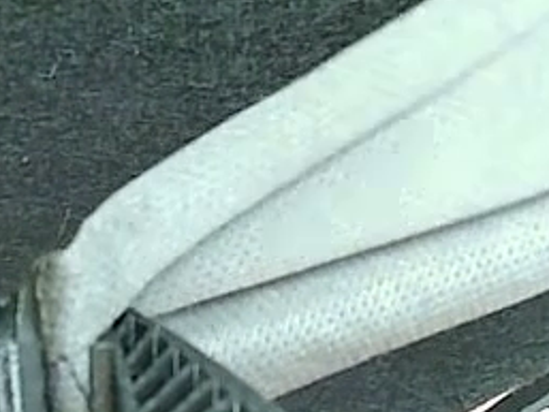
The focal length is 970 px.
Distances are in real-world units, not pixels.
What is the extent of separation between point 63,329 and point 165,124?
2.04 inches

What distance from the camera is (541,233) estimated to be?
171 mm

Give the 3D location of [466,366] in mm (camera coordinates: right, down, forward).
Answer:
(38, 32, 208)

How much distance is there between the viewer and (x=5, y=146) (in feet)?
0.537

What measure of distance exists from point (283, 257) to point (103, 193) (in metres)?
0.038

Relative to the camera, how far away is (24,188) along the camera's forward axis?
168 millimetres

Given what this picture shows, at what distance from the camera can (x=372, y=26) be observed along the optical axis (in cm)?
17.0

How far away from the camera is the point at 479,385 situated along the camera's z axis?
0.212 metres

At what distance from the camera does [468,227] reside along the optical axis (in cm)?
16.6

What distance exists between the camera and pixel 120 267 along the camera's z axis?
0.441ft

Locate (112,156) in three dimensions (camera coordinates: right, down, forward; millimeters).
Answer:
(-28, -9, 169)

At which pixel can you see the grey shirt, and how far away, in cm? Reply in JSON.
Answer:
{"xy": [481, 220], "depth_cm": 16.7}

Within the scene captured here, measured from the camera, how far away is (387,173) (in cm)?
15.6

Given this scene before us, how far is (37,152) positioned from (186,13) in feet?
0.117
